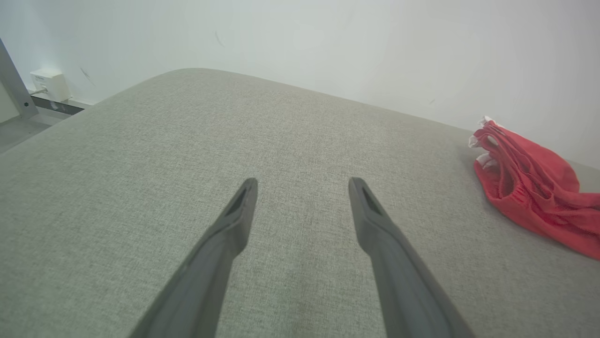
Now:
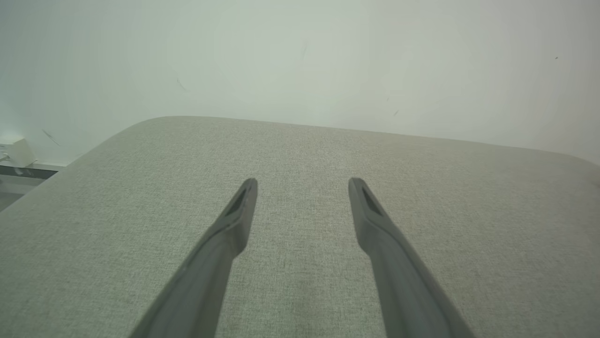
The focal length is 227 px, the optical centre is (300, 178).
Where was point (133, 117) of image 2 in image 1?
[168, 66]
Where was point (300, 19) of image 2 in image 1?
out of view
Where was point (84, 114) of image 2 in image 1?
[121, 57]
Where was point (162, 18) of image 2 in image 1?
out of view
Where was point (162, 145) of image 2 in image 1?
[198, 93]
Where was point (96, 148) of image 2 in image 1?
[133, 87]
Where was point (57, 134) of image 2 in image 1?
[93, 74]
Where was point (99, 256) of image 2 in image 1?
[131, 184]
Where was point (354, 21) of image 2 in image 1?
out of view
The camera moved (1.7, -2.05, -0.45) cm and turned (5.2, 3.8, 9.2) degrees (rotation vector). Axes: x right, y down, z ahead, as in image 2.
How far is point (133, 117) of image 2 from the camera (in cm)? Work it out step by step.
Same point in image 1: (168, 66)
Lens distortion: small
Corrected for the turn = (168, 66) rotated by (-5.2, -3.8, -9.2) degrees = (137, 110)
Disparity in y = 110 - 117 = -7 px, too small to triangulate
Depth ≈ 64.3 cm
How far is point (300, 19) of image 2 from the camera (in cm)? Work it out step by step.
Same point in image 1: out of view, so can't triangulate
Depth ≈ 51.7 cm
